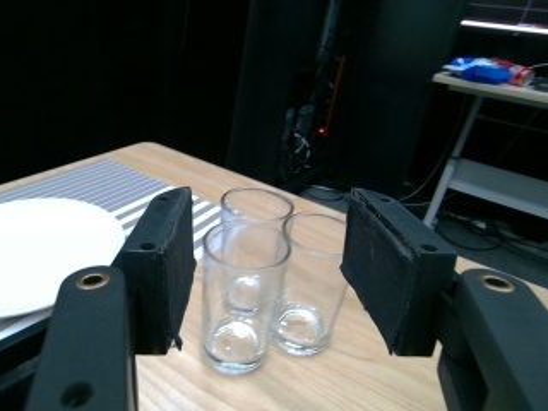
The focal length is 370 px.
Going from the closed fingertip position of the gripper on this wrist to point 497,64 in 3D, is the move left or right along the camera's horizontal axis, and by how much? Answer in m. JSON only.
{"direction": "right", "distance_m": 0.720}

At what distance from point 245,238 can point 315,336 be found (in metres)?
0.102

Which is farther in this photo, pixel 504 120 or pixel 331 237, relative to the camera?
pixel 504 120

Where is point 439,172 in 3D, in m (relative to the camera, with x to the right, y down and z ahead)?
(0.813, -0.165, 1.924)

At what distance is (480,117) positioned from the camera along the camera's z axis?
68.00 inches

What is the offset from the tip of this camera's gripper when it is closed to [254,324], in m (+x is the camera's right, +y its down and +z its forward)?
(-0.013, 0.080, 0.157)

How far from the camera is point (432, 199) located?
1782 mm

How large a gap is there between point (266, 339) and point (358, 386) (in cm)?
8.5

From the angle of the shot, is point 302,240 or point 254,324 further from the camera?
point 302,240

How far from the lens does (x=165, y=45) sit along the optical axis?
138.4 centimetres

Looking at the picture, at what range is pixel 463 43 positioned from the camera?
1.677 m

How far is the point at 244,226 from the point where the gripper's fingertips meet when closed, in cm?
18.3

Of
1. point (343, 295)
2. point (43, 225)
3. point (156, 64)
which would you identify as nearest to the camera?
point (343, 295)

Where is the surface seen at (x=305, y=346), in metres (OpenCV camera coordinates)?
(0.026, 0.120, 0.319)

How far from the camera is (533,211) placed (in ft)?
5.360

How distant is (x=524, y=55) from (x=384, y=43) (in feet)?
1.802

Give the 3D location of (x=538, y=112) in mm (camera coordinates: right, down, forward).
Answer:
(1097, -389, 1652)

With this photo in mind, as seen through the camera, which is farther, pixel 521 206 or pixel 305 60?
pixel 305 60

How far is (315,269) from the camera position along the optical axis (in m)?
0.276

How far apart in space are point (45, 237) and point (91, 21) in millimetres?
1101

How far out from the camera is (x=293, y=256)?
276mm

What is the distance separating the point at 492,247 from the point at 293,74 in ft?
3.997

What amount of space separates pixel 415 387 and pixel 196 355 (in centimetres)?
18.0

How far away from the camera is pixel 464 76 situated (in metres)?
1.251

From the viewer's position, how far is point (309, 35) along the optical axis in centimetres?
179.3

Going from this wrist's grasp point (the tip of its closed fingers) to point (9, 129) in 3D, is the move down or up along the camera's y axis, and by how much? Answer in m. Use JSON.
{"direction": "up", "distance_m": 0.252}

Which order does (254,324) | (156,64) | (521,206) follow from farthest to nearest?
(521,206), (156,64), (254,324)
